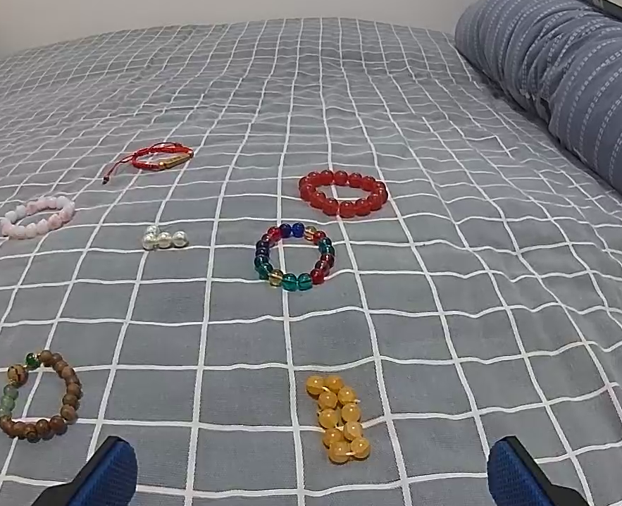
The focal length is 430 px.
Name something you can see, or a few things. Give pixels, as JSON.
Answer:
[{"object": "multicolour bracelet", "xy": [296, 258]}, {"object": "red bead bracelet", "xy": [341, 193]}]

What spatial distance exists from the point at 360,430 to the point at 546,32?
74.1 centimetres

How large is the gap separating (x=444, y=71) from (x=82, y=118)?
29.10 inches

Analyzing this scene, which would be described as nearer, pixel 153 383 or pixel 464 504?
pixel 464 504

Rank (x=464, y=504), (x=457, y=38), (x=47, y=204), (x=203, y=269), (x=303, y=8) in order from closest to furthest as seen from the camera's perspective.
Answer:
(x=464, y=504) < (x=203, y=269) < (x=47, y=204) < (x=457, y=38) < (x=303, y=8)

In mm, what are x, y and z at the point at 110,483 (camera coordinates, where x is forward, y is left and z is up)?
(87, 50, -54)

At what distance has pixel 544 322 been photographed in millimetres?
258

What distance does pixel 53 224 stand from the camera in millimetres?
327

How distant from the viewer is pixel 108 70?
0.874 metres

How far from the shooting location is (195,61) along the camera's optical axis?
2.905 feet

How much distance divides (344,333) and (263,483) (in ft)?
0.333

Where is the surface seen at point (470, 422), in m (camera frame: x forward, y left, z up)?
(0.198, -0.082, -0.084)

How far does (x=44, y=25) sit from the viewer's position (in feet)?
3.416

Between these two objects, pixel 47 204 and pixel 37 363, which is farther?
pixel 47 204

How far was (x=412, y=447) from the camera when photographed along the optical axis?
0.611 feet

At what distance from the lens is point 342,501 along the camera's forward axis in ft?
0.534

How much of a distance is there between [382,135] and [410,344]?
0.360 m

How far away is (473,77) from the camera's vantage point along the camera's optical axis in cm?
88.4
